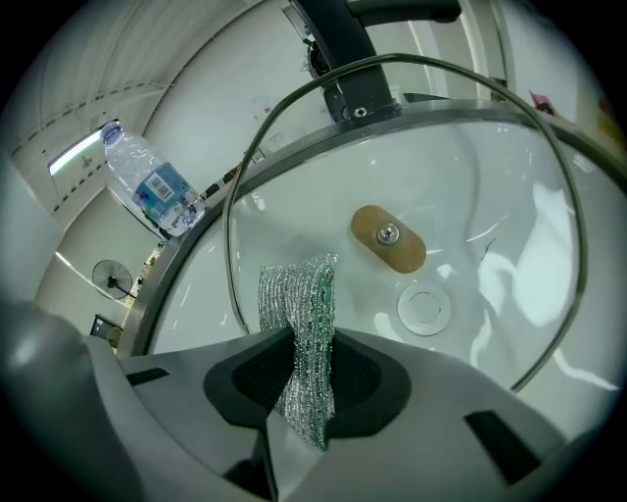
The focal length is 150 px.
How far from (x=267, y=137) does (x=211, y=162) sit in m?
1.435

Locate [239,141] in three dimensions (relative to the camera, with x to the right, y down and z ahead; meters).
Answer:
(-1.201, -1.908, 2.002)

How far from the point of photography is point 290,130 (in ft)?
6.221

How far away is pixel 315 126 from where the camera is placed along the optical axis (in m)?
1.837

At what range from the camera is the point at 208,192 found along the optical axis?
2683 mm

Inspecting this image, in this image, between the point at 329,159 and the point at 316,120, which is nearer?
the point at 329,159

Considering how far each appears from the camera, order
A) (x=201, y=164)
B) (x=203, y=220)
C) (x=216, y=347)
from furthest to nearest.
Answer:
1. (x=201, y=164)
2. (x=203, y=220)
3. (x=216, y=347)

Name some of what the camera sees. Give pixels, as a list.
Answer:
- wooden knob (389, 237)
- black faucet (338, 39)
- silvery-green mesh scrubber (299, 304)

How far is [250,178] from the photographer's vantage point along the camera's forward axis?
147 millimetres

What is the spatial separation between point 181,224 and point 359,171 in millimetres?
222

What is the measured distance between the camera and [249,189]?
0.504 feet

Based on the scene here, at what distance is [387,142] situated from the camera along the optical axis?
4.17 inches

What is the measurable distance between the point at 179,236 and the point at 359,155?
0.797 feet

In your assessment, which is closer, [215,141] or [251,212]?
[251,212]

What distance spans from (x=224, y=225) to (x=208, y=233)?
3.9 cm

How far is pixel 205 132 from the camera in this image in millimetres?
1799

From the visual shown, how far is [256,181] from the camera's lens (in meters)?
0.147

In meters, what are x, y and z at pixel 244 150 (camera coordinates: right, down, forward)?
(-1.145, -1.800, 2.128)
